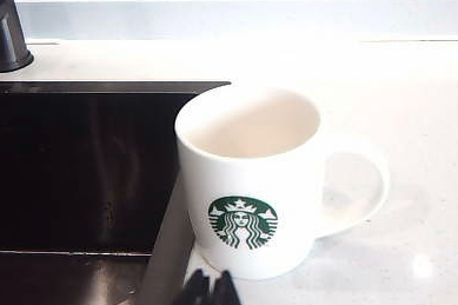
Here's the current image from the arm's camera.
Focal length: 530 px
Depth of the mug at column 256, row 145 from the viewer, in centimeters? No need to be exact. Estimated at 35 centimeters.
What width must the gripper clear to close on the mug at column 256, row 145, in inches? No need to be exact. Around 4 inches across.
